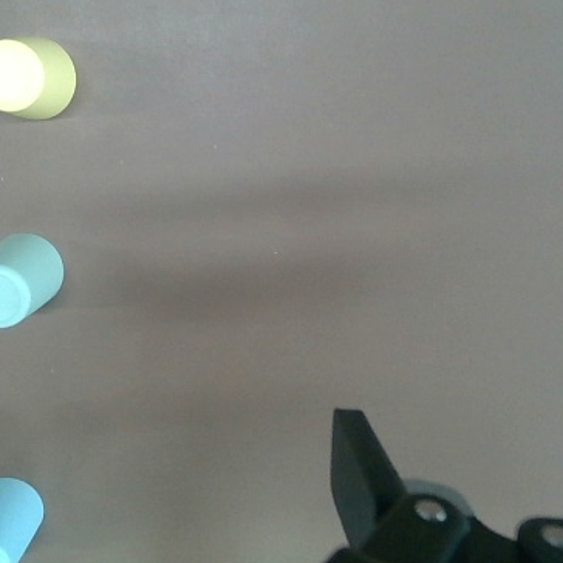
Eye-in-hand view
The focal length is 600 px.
Sideways adjustment for the blue cup located at (20, 272)?

Left 141 mm

how far forward must the claw go to be level with the blue cup located at (20, 272)

347 mm

